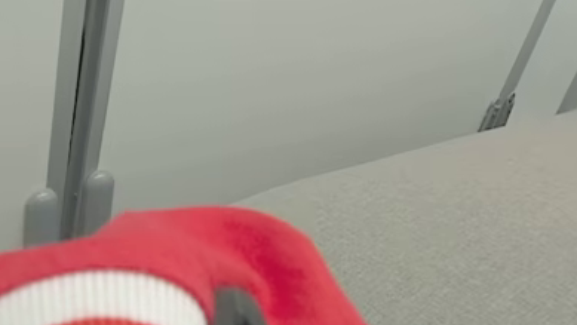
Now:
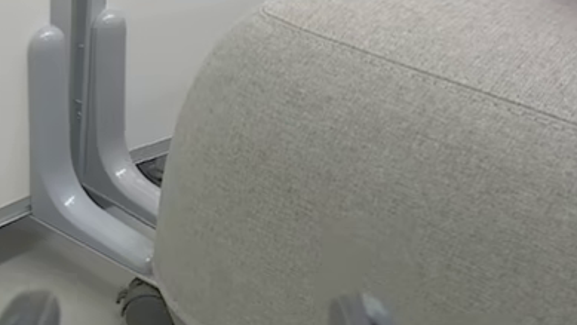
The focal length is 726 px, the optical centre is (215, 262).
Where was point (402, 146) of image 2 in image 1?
out of view
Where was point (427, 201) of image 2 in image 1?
out of view
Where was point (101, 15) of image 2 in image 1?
[93, 176]
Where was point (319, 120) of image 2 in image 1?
out of view
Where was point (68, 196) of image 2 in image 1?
hidden
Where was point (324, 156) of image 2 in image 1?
out of view
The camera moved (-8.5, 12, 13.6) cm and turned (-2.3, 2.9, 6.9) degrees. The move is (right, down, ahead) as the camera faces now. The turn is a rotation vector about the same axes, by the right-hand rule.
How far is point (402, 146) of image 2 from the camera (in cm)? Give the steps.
Match in image 1: out of view, so can't triangulate
Estimated depth ≈ 37.0 cm
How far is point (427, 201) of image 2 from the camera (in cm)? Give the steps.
Match in image 1: out of view, so can't triangulate
Estimated depth ≈ 36.3 cm
